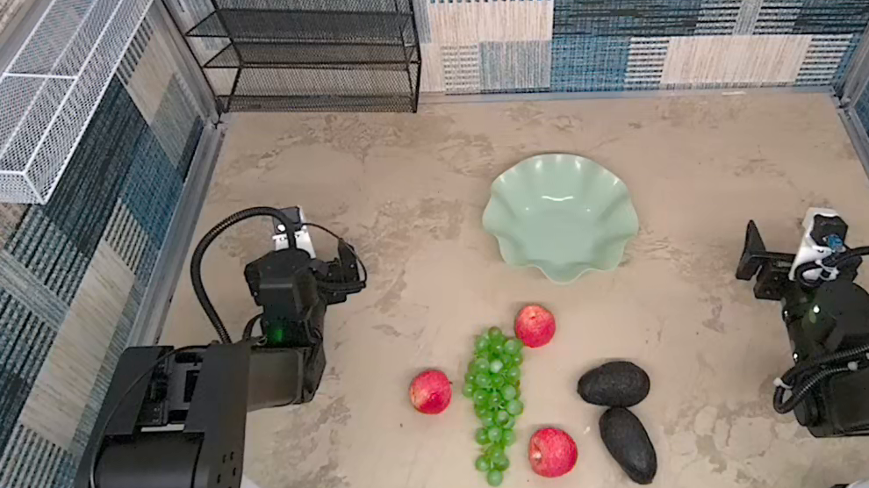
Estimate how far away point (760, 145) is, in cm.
116.4
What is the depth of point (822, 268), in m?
0.769
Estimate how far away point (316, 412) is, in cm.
87.4
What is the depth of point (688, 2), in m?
1.130
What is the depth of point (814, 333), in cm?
72.7
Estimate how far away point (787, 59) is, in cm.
122.6
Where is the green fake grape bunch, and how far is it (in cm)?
(494, 380), 85.1 cm
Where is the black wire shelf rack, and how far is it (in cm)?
(281, 13), 112.9 cm
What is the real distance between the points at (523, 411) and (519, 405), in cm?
1.8
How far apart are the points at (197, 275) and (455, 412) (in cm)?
36.6
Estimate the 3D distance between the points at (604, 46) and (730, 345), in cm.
55.2
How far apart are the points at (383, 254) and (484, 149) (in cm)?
26.2
